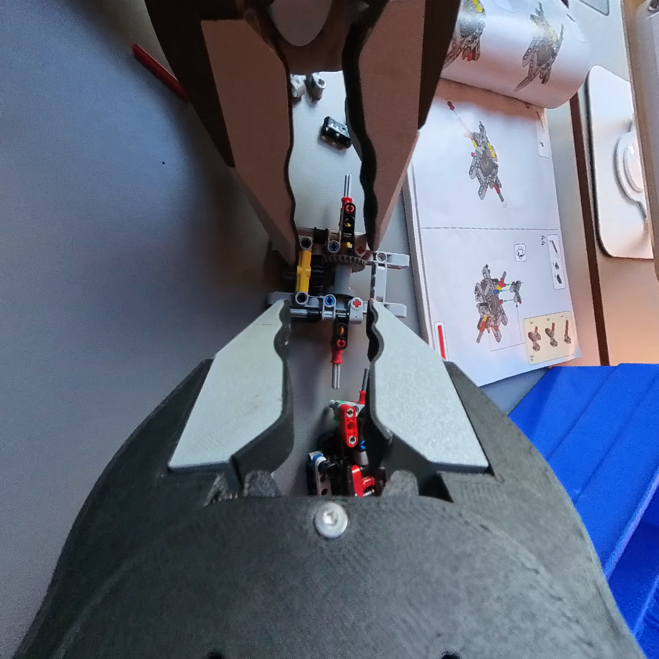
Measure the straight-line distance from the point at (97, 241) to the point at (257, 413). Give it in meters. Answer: I'd say 0.133 m.
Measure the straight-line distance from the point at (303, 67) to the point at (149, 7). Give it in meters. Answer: I'd say 0.073 m.
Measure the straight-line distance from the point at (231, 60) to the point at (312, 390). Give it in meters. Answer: I'd say 0.157 m.
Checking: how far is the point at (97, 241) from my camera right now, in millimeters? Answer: About 138 mm from the camera.
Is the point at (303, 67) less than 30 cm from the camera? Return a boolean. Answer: True
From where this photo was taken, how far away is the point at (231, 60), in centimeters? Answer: The camera is 9.2 cm from the point at (231, 60).
